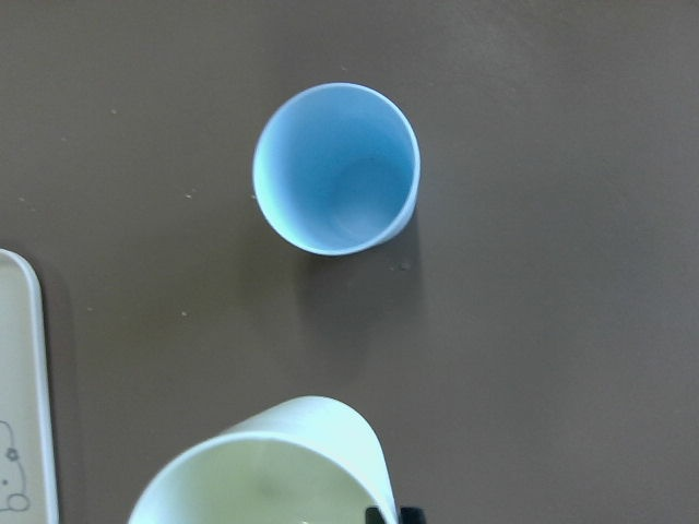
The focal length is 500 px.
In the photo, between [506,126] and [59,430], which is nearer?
[506,126]

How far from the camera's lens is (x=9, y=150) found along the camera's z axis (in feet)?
1.33

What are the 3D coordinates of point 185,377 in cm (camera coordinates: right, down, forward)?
(-11.8, 8.3, 36.1)

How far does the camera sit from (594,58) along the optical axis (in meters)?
0.31

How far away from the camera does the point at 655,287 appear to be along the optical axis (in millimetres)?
294

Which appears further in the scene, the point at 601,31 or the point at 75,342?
the point at 75,342

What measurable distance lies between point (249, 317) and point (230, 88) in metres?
0.16

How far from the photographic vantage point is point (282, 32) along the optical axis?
35.5 centimetres

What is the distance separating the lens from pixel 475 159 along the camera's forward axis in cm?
32.1

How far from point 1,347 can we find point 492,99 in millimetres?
409

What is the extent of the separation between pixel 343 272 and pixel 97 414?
0.22m

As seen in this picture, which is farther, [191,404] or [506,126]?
[191,404]

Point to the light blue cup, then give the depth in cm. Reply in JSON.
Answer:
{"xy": [335, 169], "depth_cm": 32.1}

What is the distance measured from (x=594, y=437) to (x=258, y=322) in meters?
0.22

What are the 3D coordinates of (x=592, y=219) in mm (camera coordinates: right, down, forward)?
(145, -24, 304)

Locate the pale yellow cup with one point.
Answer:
(261, 469)

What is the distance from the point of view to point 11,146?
0.41 m

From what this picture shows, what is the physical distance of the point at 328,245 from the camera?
11.64 inches

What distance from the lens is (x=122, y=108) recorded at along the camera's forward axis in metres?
0.38
